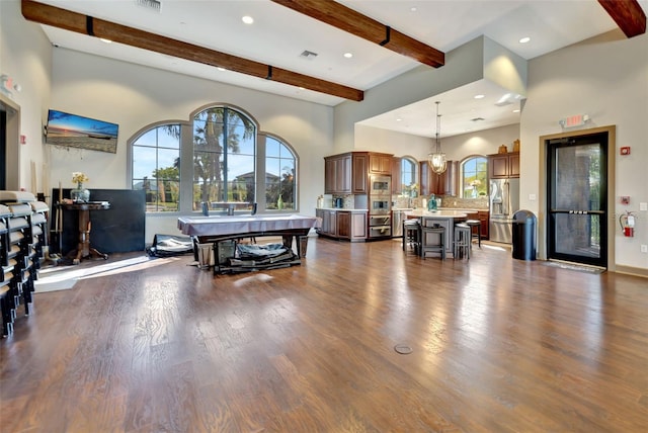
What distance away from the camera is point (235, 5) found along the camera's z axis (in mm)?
4816

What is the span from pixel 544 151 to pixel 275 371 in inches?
252

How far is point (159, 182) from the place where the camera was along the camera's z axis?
24.3ft

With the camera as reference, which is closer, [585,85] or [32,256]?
[32,256]

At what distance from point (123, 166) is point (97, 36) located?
260cm

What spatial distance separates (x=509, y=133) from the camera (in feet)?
29.3

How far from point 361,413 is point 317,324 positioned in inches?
48.8

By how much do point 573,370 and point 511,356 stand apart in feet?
1.19

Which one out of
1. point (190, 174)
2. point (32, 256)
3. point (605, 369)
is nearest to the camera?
point (605, 369)

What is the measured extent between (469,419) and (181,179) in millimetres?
7631

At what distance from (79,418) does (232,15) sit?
5638mm

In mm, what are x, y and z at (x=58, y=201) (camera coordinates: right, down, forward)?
(-5066, -280, 5816)

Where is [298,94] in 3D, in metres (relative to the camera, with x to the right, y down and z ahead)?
(-0.75, -3.53, 8.83)

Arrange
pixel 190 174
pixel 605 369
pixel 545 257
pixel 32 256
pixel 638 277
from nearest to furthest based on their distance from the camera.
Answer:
pixel 605 369 < pixel 32 256 < pixel 638 277 < pixel 545 257 < pixel 190 174

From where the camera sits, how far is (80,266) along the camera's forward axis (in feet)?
16.9

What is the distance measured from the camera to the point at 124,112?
687 centimetres

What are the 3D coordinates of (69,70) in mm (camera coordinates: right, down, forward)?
(-5261, -3023, 6305)

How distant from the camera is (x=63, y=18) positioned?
16.7ft

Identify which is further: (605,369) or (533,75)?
(533,75)

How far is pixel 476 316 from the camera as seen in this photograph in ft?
10.1

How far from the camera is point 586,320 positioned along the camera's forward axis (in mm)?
2982

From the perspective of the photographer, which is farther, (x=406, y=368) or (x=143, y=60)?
(x=143, y=60)

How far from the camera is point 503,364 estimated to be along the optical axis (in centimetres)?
218
